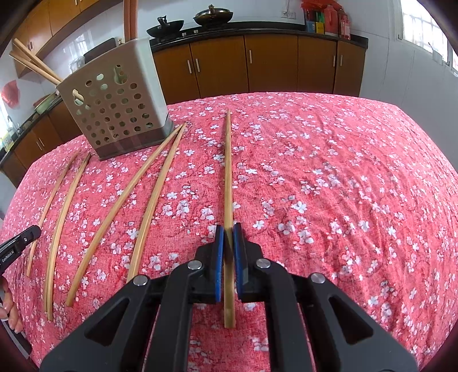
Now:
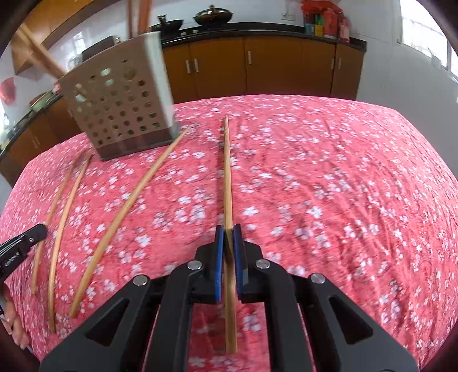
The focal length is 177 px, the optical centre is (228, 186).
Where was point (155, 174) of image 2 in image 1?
[147, 172]
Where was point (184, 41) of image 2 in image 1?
[185, 42]
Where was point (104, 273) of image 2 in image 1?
[97, 264]
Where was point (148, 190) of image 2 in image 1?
[139, 186]
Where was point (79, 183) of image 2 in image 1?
[79, 182]
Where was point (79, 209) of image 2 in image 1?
[78, 206]
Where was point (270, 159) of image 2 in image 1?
[258, 155]
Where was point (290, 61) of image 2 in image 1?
[291, 60]
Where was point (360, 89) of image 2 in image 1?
[362, 86]
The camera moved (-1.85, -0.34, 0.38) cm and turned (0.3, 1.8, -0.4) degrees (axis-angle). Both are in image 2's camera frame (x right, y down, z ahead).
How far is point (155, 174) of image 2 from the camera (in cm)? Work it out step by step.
Match in image 1: (147, 172)
Lens distortion: too large to triangulate
Depth ≈ 18.0 cm
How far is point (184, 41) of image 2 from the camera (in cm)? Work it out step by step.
Match in image 1: (185, 42)
Lens distortion: too large to triangulate
Depth ≈ 86.4 cm
